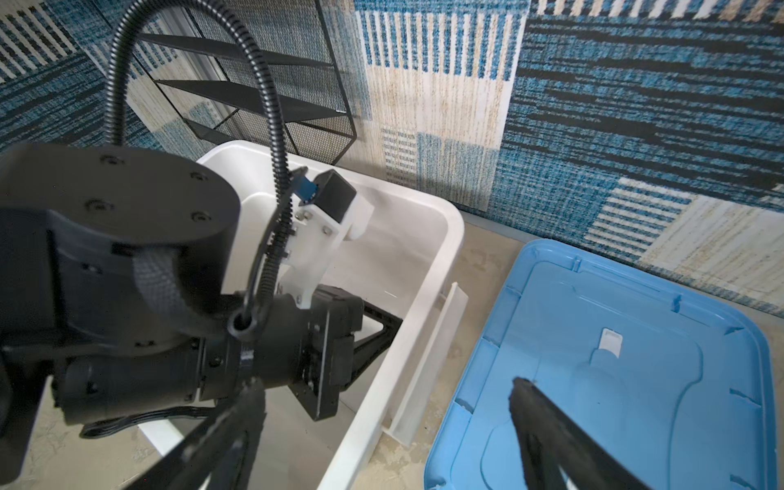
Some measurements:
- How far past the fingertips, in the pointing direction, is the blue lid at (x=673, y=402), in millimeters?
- 112 millimeters
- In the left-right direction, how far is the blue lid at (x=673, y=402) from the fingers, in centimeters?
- 28.5 centimeters to the right
